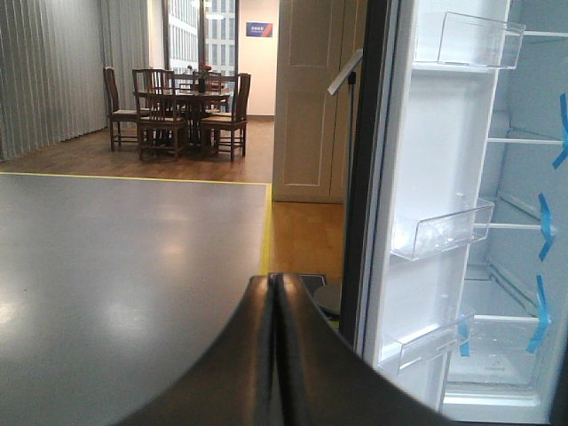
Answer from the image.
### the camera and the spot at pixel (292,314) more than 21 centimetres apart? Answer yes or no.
No.

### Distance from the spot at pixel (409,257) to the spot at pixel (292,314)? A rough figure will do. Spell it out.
Ninety-one centimetres.

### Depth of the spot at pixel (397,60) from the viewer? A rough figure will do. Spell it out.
Eighty-five centimetres.

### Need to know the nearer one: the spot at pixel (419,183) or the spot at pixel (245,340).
The spot at pixel (245,340).

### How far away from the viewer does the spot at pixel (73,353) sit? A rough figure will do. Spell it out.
One hundred fifty-seven centimetres.

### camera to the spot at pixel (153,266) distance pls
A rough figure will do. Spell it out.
Two hundred twenty-six centimetres.

